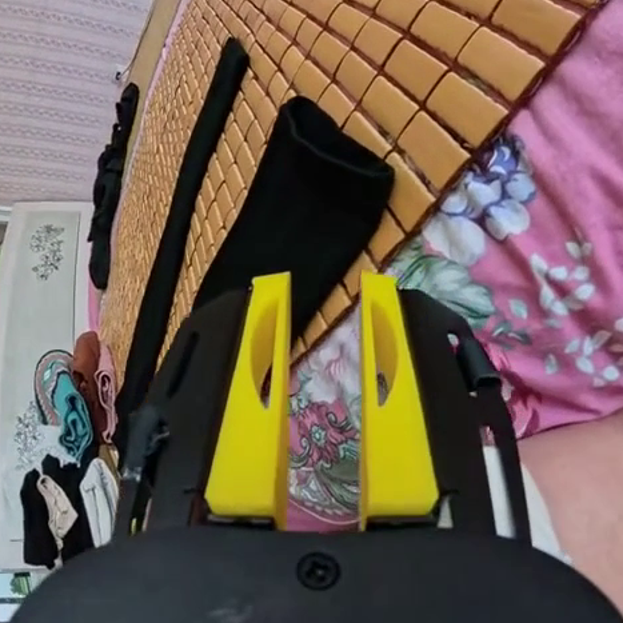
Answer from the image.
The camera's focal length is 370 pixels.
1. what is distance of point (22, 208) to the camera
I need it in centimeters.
176.3
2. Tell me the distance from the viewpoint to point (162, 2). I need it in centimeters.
96.4
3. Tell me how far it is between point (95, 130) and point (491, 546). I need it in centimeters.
226.3
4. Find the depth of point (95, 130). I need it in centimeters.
168.0
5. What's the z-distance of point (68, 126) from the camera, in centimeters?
159.0
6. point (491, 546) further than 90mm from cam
No
